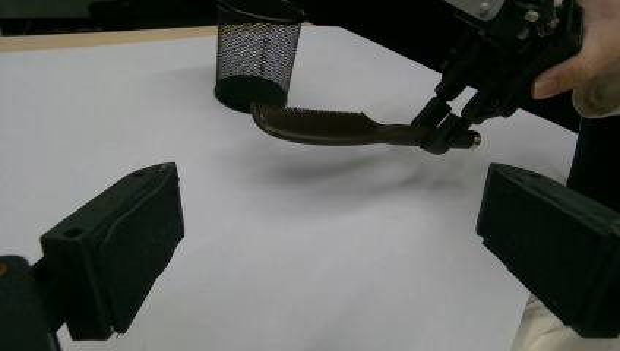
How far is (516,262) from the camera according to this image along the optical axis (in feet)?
0.271

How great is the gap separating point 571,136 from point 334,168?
0.447 meters

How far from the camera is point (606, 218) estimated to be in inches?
2.56

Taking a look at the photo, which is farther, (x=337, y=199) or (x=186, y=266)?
(x=337, y=199)

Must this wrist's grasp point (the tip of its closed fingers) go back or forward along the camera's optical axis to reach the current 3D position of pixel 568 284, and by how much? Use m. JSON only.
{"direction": "back", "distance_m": 0.043}

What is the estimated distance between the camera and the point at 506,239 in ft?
0.281

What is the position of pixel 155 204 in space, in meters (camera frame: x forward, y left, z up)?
(0.075, 0.036, -0.007)

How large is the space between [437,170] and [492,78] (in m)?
0.117

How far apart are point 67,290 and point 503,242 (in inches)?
4.00

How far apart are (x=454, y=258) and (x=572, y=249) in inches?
7.56

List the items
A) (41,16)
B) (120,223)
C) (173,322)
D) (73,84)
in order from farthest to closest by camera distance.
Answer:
(41,16) > (73,84) > (173,322) > (120,223)

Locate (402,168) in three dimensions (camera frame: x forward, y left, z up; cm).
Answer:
(32.4, -9.5, 0.7)

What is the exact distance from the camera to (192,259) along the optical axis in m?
0.196

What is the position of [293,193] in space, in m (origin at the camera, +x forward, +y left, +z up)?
(0.260, 0.014, -0.015)

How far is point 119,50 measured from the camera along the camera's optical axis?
15.16 inches

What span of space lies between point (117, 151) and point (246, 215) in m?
0.120

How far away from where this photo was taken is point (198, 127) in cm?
30.1

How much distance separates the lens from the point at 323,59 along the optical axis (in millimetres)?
517

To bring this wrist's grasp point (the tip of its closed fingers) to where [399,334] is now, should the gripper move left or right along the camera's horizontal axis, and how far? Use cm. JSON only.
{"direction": "right", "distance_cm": 4.4}

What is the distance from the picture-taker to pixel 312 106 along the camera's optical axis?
0.384m

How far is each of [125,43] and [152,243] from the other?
47.5 centimetres

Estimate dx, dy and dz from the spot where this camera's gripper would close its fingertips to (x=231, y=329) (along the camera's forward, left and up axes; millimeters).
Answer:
(58, 52, -81)

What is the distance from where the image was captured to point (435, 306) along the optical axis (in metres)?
0.208

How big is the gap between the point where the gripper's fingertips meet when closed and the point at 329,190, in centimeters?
16.2

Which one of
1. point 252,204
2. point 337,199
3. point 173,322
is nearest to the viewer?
point 173,322

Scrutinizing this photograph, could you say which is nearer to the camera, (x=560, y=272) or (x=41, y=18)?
(x=560, y=272)

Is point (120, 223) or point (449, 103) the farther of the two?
point (449, 103)
